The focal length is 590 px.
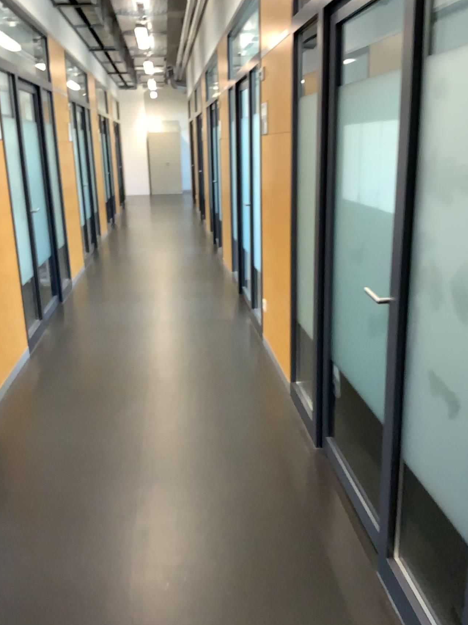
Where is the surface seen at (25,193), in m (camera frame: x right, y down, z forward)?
(-1.69, -0.96, 4.74)

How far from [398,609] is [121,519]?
1149mm

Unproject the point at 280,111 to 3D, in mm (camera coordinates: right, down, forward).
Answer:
(279, -1200, 3501)

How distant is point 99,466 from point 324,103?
1999 mm

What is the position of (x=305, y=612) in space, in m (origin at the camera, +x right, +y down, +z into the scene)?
(0.24, 1.00, 2.00)

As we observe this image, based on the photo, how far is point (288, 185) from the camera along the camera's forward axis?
3588 millimetres

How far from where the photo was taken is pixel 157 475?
281 centimetres

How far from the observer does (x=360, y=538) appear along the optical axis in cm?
236

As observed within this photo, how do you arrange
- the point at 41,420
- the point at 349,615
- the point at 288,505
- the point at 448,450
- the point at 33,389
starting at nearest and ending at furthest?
the point at 448,450 → the point at 349,615 → the point at 288,505 → the point at 41,420 → the point at 33,389

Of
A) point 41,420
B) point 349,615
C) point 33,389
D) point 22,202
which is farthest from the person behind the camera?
point 22,202

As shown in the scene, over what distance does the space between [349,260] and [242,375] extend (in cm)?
158

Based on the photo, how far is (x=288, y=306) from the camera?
374cm

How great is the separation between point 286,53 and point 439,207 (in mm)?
2112

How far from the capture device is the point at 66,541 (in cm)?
237

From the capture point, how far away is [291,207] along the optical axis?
3.61 m

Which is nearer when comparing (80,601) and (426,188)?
(426,188)

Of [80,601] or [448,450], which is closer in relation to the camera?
[448,450]

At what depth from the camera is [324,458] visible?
9.57ft

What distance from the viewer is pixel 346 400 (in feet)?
10.4

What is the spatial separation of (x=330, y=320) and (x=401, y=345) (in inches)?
38.6

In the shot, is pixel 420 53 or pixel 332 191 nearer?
pixel 420 53

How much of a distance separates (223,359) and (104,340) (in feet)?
3.43

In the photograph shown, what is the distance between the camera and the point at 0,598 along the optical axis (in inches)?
81.5
